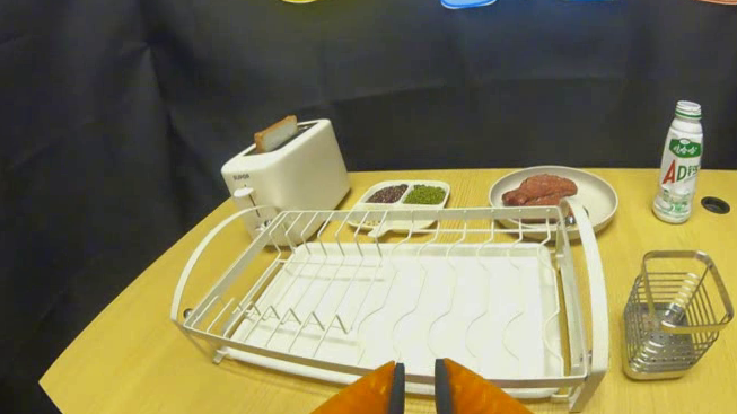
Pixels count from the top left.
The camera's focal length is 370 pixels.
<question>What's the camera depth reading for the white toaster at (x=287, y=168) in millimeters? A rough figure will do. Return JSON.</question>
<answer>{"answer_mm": 555}</answer>
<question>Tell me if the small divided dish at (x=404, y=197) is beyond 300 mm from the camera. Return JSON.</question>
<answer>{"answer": true}</answer>
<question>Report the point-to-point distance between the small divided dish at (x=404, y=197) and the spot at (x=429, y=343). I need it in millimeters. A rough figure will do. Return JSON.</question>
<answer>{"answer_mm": 346}</answer>
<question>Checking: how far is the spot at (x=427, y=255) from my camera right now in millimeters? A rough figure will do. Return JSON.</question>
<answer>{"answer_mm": 485}</answer>
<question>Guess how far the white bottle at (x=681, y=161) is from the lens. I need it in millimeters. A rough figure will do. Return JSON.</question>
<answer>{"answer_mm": 355}</answer>
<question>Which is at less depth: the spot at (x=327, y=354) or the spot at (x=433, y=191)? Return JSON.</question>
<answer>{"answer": "spot at (x=327, y=354)"}</answer>
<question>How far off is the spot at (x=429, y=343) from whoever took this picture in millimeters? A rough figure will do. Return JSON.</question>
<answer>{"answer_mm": 343}</answer>
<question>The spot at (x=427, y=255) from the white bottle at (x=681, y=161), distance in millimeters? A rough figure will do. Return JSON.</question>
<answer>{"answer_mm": 383}</answer>
